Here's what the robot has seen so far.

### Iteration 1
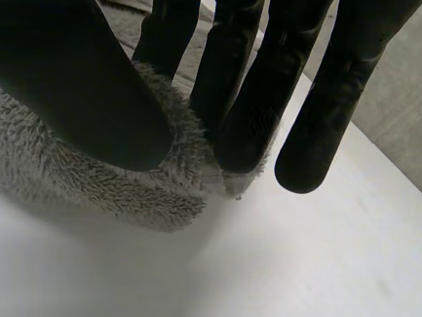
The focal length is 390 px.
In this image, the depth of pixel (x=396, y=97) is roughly 25.0 in.
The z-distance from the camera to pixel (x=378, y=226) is 15.2 in.
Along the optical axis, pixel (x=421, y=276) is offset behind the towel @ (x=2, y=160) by 8.1 in.
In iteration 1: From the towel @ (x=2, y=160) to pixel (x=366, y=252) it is 11.3 in.

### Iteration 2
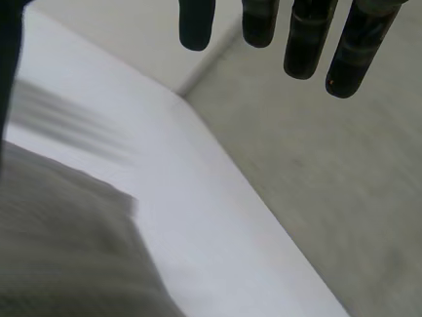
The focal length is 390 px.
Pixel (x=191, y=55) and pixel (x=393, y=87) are 17.2 in apart.
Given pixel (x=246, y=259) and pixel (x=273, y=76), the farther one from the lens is pixel (x=273, y=76).
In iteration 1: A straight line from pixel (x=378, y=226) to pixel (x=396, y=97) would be 12.7 in long.
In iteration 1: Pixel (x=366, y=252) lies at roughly 12.8 in from the camera.
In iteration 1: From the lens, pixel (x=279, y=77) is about 5.1 in away.
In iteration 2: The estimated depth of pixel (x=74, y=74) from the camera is 20.8 in.
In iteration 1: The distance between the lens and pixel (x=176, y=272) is 7.4 in.
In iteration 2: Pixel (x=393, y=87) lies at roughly 26.7 in from the camera.
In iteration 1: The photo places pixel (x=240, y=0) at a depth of 5.3 in.
